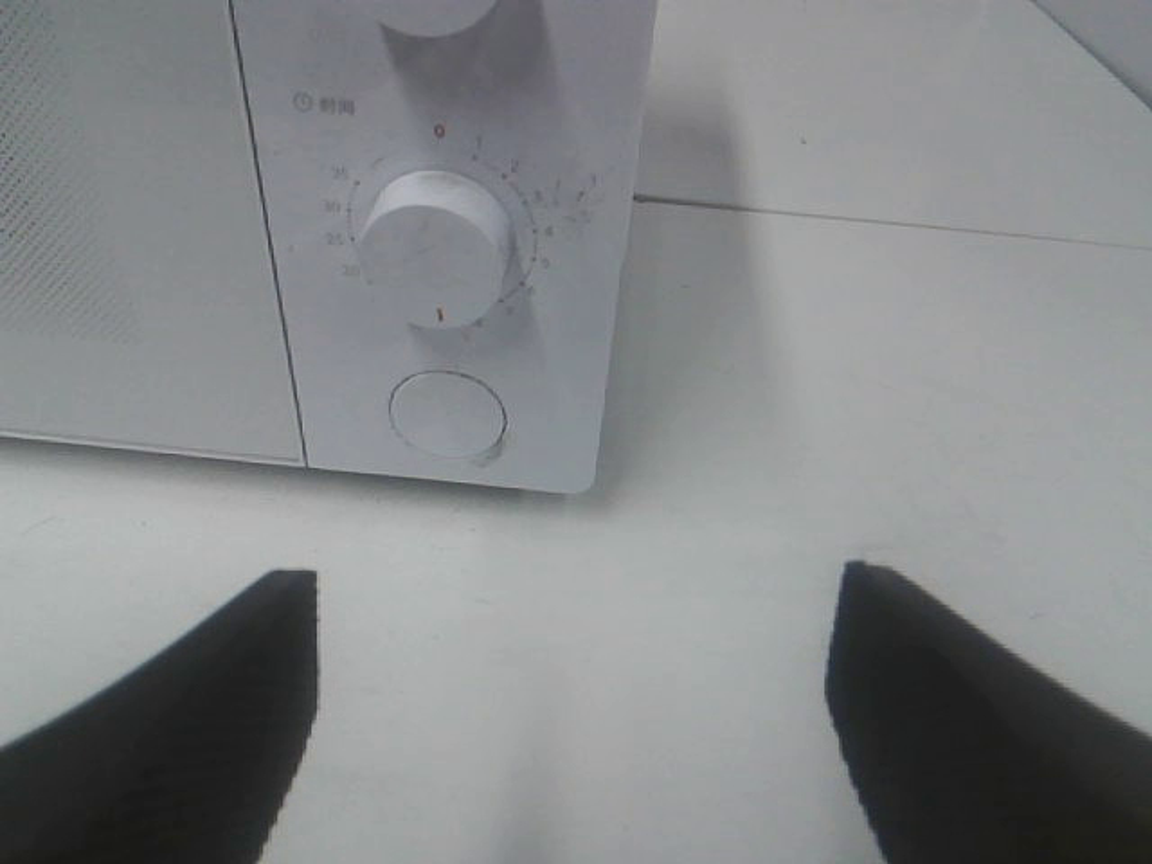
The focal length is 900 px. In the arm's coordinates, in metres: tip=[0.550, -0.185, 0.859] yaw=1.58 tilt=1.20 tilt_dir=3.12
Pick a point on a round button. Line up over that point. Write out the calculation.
Round button: at (449, 411)
Spot straight below the gripper: below the picture
Gap right in the picture ≈ -0.028 m
Gap up in the picture ≈ 0.129 m
Picture right, in the arm's axes = (cos(yaw), sin(yaw)) = (cos(1.58), sin(1.58)) = (-0.009, 1.000)
Picture up, in the arm's axes = (-sin(yaw), cos(yaw)) = (-1.000, -0.009)
Move = gap right × picture right + gap up × picture up = -0.028 × (-0.009, 1.000) + 0.129 × (-1.000, -0.009) = (-0.129, -0.029) m
New position = tip + move = (0.550, -0.185) + (-0.129, -0.029) = (0.421, -0.214) m
Length of the move = √((-0.129)² + (-0.029)²) = 0.132 m
Lined up before the move (within 0.02 m)? 0.132 ≥ 0.02, so no
